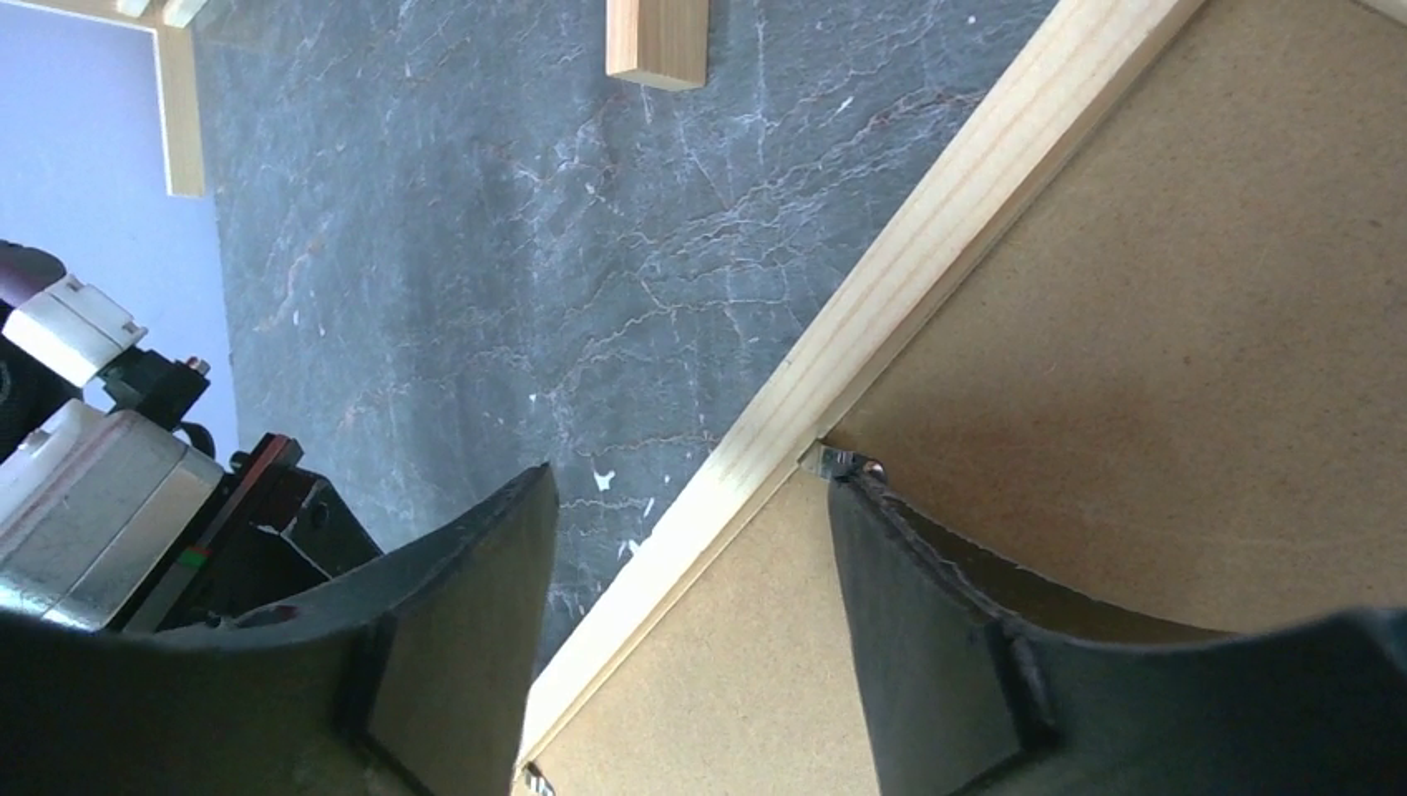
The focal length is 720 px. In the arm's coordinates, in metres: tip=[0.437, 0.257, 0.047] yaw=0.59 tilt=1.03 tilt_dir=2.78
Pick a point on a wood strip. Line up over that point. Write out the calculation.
Wood strip: at (647, 45)
Spot straight below the gripper: (769, 463)
Error right in the image ≈ -0.029 m
Error up in the image ≈ 0.098 m
Image right, in the arm's axes = (cos(yaw), sin(yaw)) = (cos(0.59), sin(0.59)) = (0.831, 0.556)
Image up, in the arm's axes = (-sin(yaw), cos(yaw)) = (-0.556, 0.831)
Move = error right * image right + error up * image up = -0.029 * (0.831, 0.556) + 0.098 * (-0.556, 0.831) = (-0.079, 0.065) m
Goal = tip + move = (0.437, 0.257) + (-0.079, 0.065) = (0.358, 0.322) m
Distance to move = sqrt((-0.079)^2 + 0.065^2) = 0.102 m
Lined up to begin with (within 0.02 m)? 0.102 >= 0.02, so no
